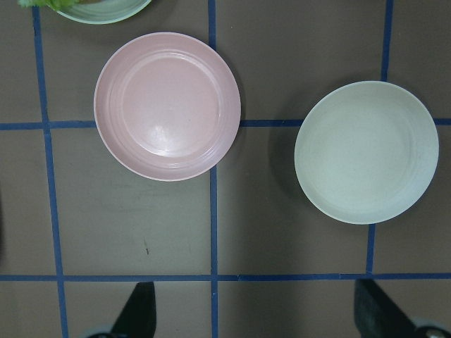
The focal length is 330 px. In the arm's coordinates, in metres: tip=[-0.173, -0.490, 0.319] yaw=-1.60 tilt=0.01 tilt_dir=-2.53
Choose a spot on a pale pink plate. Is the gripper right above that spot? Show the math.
Pale pink plate: at (168, 105)
Spot straight below the gripper: (236, 182)
Error right in the image ≈ -0.095 m
Error up in the image ≈ 0.114 m
Image right, in the arm's axes = (cos(yaw), sin(yaw)) = (cos(-1.60), sin(-1.60)) = (-0.029, -1.000)
Image up, in the arm's axes = (-sin(yaw), cos(yaw)) = (1.000, -0.029)
Move = error right · image right + error up · image up = -0.095 · (-0.029, -1.000) + 0.114 · (1.000, -0.029) = (0.117, 0.092) m
Goal = tip + move = (-0.173, -0.490) + (0.117, 0.092) = (-0.056, -0.398) m
Length of the move = √(0.117² + 0.092²) = 0.149 m
Lined up (within 0.02 m)? 0.149 ≥ 0.02, so no
